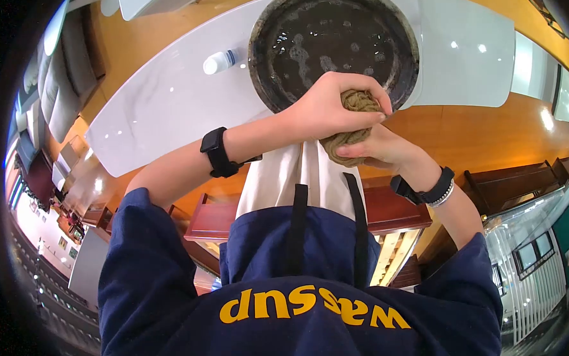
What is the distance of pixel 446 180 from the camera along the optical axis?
21.1 centimetres

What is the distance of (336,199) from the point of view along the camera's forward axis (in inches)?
17.88

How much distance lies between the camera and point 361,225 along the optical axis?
0.418m

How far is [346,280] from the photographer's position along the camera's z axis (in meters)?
0.335

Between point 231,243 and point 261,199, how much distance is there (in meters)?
0.139

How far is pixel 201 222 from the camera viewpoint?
59.15 inches

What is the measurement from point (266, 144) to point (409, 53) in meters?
0.391

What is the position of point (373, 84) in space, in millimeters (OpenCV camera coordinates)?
(91, -100, 175)

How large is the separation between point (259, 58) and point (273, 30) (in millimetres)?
76

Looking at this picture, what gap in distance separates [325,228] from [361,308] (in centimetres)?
24.8

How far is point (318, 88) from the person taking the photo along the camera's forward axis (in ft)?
0.604

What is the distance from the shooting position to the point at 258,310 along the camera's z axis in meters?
0.150

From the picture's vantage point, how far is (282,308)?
6.04 inches

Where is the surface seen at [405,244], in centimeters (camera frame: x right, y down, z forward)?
(89.6, 50.1, 121.4)

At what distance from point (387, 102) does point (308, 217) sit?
299 mm

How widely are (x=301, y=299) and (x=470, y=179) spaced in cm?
179.9

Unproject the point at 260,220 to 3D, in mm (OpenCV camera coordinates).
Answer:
(-52, 90, 416)

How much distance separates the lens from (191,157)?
199 mm
